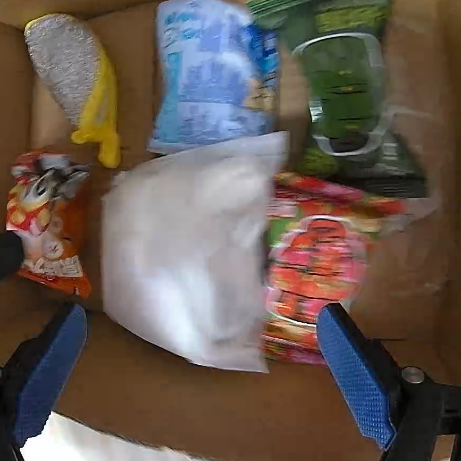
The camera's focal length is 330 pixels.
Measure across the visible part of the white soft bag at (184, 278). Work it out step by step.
True size ~ 10.4 cm
Edge pixels: (178, 356), (196, 147)
Size in pixels = sqrt((196 - 178)**2 + (356 - 147)**2) = 210 px
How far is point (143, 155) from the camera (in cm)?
20.5
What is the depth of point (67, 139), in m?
0.230
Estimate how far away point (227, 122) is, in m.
0.159
